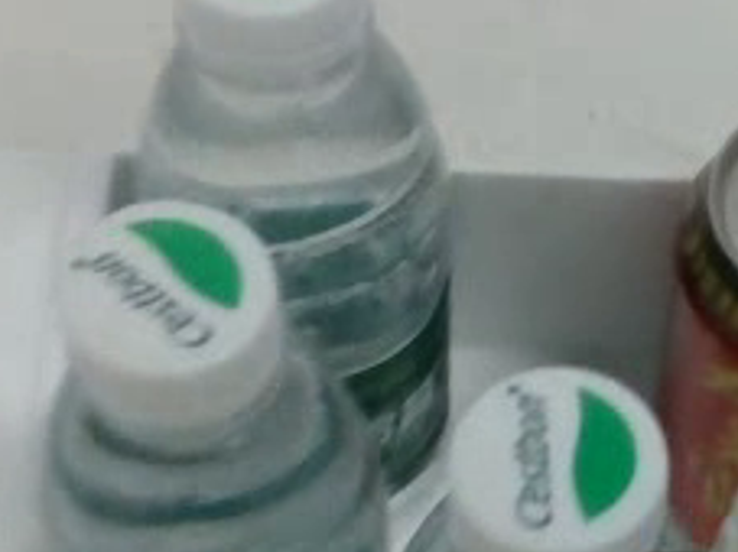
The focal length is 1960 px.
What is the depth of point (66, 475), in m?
0.33
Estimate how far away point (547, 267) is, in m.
0.46
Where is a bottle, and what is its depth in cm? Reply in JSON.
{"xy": [219, 511], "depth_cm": 32.7}
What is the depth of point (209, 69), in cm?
35.8
